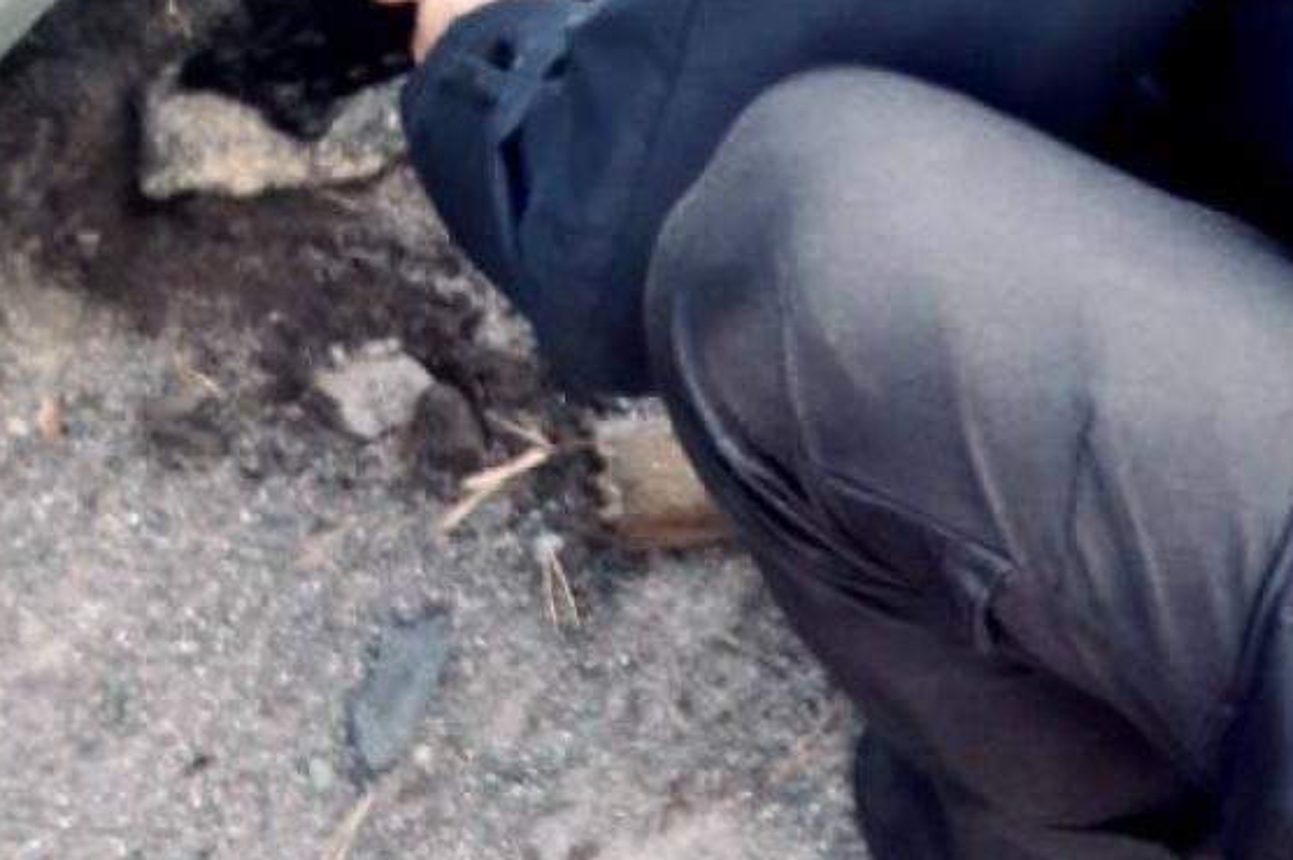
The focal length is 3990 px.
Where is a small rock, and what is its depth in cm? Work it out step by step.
Location: (256, 142)
Edges: (138, 142), (405, 142)
Size in pixels = 405 - 138 = 267 px
Real size ≈ 14.1 cm
Depth = focal length · real size / size in pixels = 3990 · 14.1 / 267 = 210.7 cm
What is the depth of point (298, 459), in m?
2.022
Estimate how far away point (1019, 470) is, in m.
1.583
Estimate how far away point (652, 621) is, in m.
1.991
